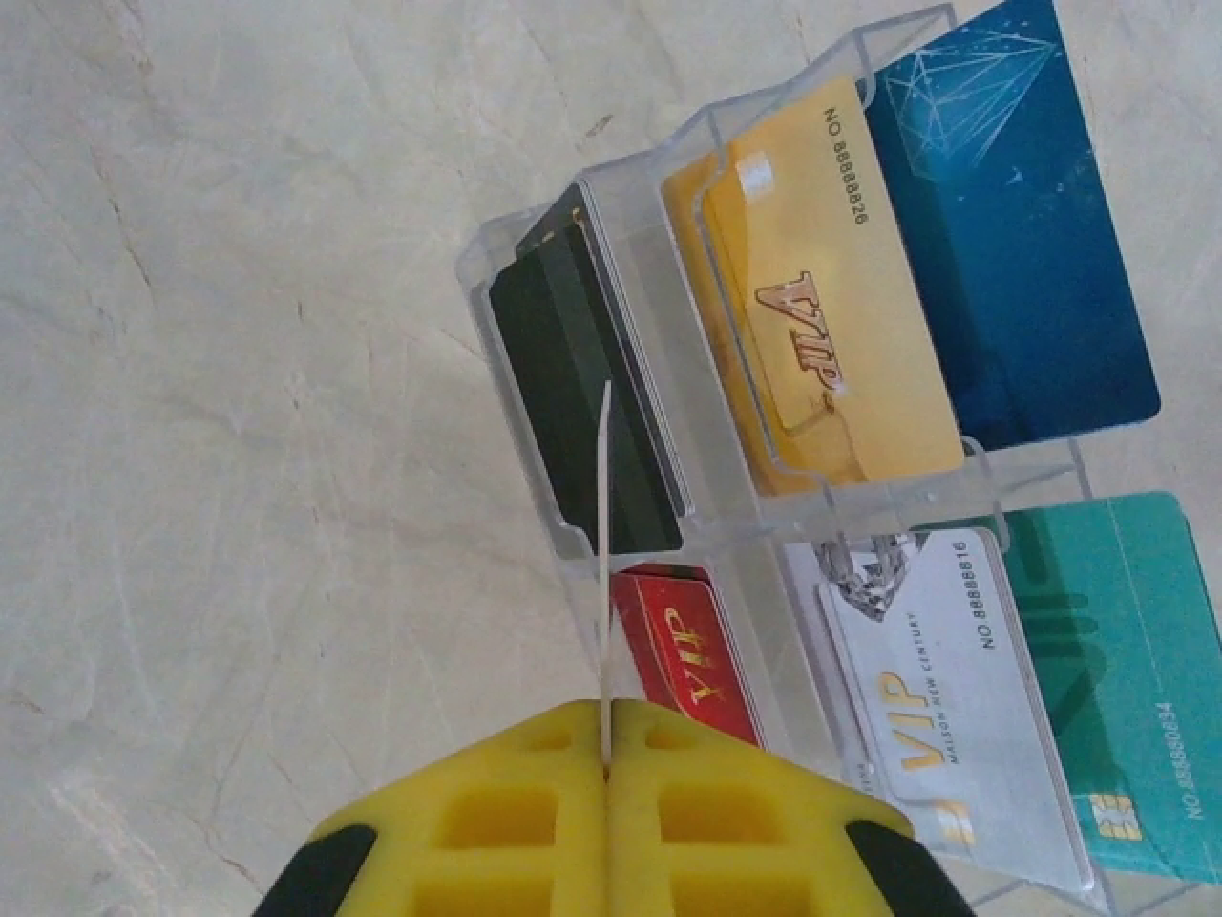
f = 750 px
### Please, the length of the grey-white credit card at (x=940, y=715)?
I'd guess 8.6 centimeters.

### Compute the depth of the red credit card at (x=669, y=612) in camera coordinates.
20.5 centimeters.

